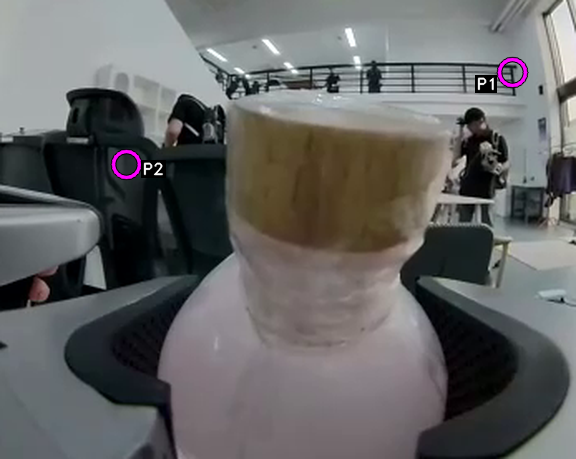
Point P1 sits 11.1 ft from the camera.
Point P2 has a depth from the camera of 2.3 ft.
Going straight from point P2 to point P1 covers 21.6 ft.
